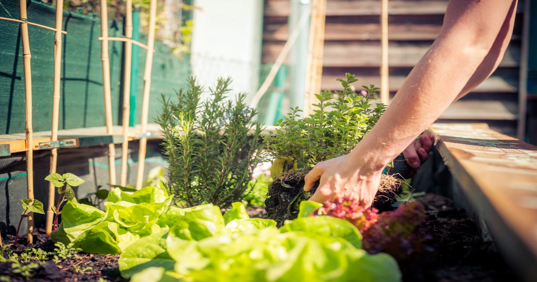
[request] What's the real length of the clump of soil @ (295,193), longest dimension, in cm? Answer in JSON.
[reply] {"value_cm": 21.9}
